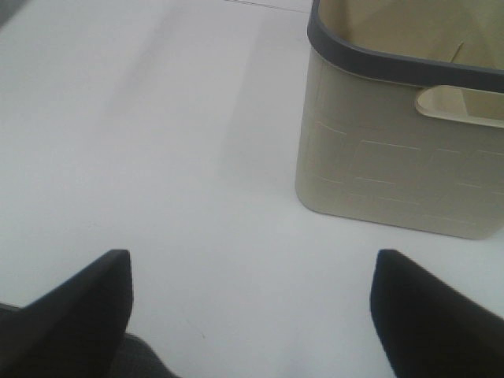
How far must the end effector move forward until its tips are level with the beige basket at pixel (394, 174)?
Something like 226 millimetres.
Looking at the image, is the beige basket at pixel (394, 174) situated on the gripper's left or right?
Right, as far as I can tell.
